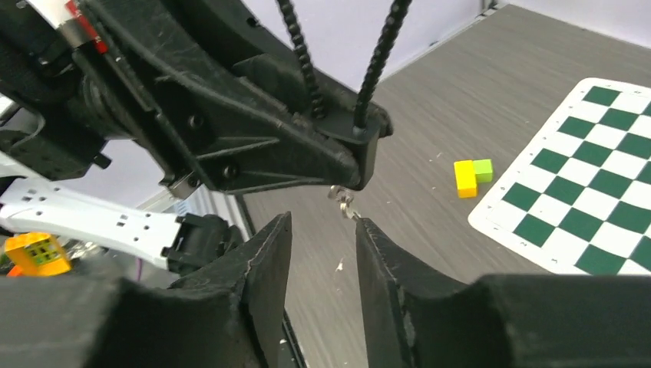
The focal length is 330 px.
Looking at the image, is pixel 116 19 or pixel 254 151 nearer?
pixel 116 19

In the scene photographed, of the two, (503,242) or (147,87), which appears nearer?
(147,87)

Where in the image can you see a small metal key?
(343,201)

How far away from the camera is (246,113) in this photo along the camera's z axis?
133 millimetres

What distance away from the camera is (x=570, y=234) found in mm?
410

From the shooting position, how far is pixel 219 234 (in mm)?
448

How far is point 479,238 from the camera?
447 mm

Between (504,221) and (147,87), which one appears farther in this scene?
(504,221)

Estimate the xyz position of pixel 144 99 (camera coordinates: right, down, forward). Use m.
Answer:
(-0.081, -0.038, 0.146)

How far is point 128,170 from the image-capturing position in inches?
27.01

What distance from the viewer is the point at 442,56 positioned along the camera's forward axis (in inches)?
27.18

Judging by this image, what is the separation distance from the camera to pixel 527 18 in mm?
671

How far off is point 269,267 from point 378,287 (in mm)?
33

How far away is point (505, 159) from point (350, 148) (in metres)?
0.449

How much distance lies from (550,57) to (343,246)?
0.502m

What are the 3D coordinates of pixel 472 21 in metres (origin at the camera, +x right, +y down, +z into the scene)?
(0.325, -0.368, 0.737)

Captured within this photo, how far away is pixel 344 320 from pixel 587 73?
555 millimetres

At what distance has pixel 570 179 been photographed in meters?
0.450
